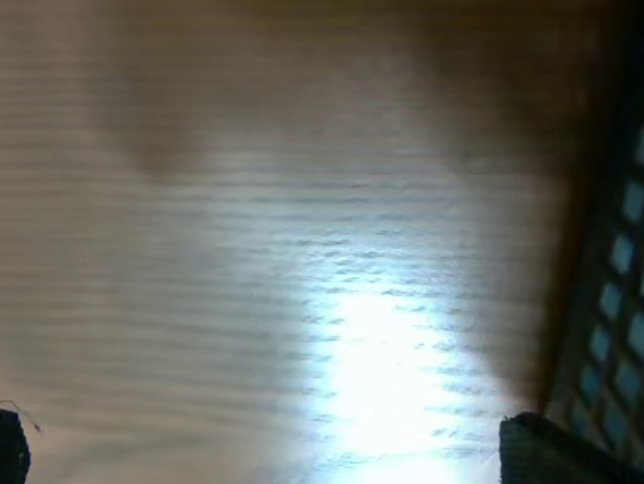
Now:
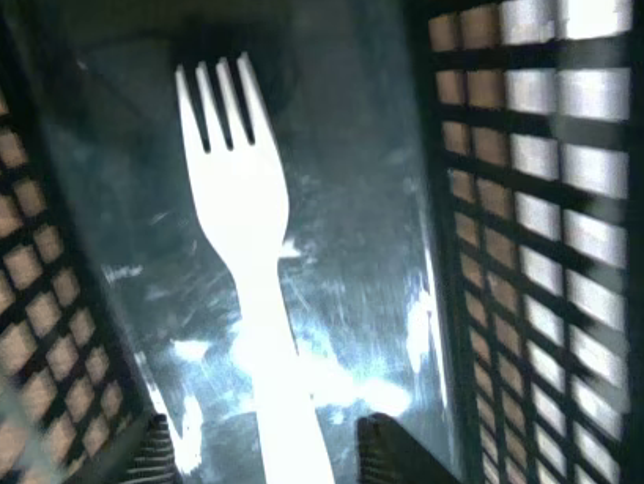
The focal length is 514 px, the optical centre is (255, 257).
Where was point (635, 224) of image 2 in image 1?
moved
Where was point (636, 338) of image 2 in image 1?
moved
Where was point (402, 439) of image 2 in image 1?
on the gripper
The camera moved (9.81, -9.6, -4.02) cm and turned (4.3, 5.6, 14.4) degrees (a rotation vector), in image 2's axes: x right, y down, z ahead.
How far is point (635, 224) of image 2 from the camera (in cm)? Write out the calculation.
Match in image 1: it moved, so can't triangulate
Estimated depth ≈ 7.8 cm
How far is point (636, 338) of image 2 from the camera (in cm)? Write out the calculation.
Match in image 1: it moved, so can't triangulate
Estimated depth ≈ 8.4 cm
